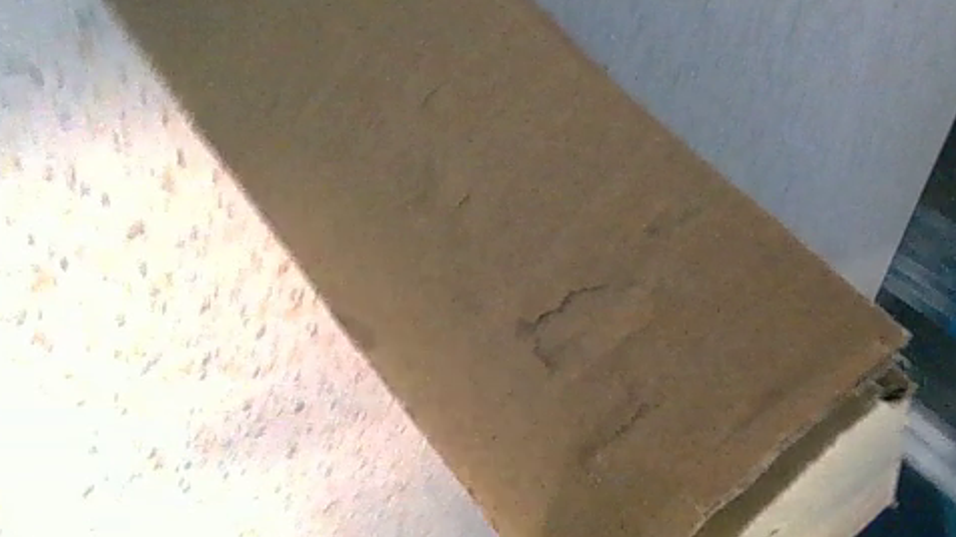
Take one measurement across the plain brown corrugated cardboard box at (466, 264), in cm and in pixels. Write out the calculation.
True span ≈ 5.1 cm
Edges: (375, 368), (621, 90)
Apparent span = sqrt((621 - 375)^2 + (368 - 90)^2) = 371 px
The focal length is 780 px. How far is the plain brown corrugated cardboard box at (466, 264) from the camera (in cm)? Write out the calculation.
Depth = focal length * true span / apparent span = 780 * 5.1 / 371 = 10.7 cm
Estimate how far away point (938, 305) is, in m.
0.759
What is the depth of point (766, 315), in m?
0.092
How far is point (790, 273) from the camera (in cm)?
9.2
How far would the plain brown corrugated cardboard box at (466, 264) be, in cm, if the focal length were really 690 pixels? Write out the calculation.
Depth = focal length * true span / apparent span = 690 * 5.1 / 371 = 9.5 cm
